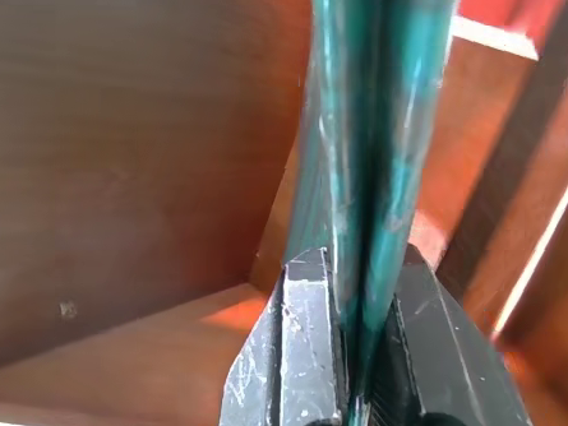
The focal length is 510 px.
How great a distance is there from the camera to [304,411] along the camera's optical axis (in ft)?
0.200

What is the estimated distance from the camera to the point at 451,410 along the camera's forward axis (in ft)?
0.194

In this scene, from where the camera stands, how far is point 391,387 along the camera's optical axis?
2.62 inches

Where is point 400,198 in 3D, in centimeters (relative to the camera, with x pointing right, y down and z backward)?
(1.4, -0.2, -6.2)

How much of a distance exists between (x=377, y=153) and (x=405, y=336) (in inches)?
0.98

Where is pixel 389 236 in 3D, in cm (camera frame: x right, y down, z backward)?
(1.4, 0.3, -6.5)

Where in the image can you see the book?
(383, 91)

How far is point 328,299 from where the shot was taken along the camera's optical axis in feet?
0.242

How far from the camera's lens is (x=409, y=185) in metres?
0.061

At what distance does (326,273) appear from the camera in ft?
0.261

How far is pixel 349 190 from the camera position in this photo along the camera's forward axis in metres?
0.064

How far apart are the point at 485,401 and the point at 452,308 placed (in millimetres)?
15

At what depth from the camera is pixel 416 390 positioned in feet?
0.200

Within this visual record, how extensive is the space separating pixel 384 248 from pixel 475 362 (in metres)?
0.019
